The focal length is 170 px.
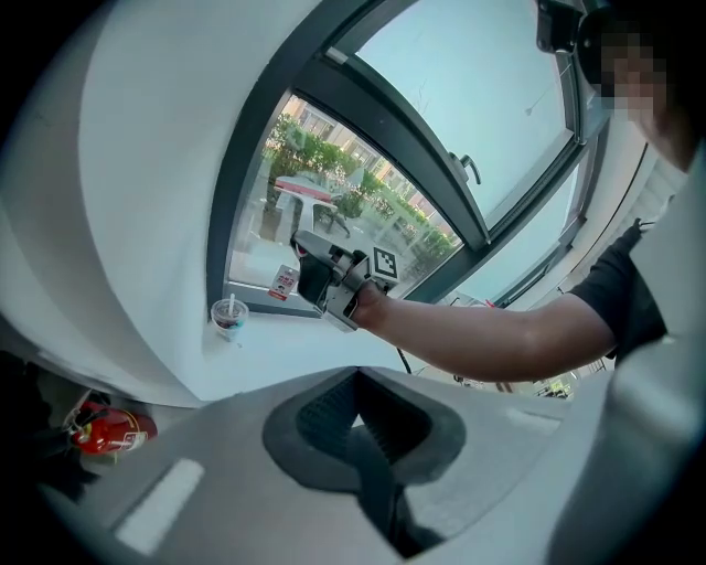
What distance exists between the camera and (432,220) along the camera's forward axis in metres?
0.610

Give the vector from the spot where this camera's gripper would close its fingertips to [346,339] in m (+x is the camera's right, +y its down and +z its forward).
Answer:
(-0.044, 0.204, 0.604)

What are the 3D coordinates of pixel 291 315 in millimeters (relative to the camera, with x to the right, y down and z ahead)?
(-250, 133, 626)

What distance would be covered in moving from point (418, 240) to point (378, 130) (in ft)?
1.602

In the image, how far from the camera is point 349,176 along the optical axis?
410 mm

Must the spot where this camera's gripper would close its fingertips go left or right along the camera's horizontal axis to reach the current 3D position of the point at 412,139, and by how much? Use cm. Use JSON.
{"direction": "right", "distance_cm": 11.4}

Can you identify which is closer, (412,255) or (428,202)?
(428,202)

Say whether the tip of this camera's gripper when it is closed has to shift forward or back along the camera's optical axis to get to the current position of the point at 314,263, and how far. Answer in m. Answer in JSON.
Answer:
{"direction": "forward", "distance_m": 0.175}

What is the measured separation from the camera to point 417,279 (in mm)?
912

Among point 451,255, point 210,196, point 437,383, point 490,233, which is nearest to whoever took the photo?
point 437,383

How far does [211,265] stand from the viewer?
1.009ft

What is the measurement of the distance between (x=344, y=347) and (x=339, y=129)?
737 millimetres

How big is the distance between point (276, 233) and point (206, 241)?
0.741 ft

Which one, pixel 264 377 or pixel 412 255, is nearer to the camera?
pixel 264 377

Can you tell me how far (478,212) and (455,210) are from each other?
0.391 ft

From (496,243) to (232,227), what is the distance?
957 millimetres

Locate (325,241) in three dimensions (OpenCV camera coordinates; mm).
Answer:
(-48, -67, 268)

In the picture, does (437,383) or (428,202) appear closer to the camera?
(437,383)

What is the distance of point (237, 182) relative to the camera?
21.7 cm

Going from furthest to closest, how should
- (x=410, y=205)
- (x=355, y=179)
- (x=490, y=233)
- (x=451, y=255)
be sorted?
(x=451, y=255) → (x=490, y=233) → (x=410, y=205) → (x=355, y=179)

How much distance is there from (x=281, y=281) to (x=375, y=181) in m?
0.383

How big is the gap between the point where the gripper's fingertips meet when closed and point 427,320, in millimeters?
155

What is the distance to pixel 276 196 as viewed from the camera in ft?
1.270

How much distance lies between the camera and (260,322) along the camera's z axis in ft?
1.752

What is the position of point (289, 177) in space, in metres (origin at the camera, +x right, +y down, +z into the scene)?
(-0.165, -0.262, 0.362)

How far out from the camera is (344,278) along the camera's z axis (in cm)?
26.8

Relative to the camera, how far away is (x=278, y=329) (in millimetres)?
558
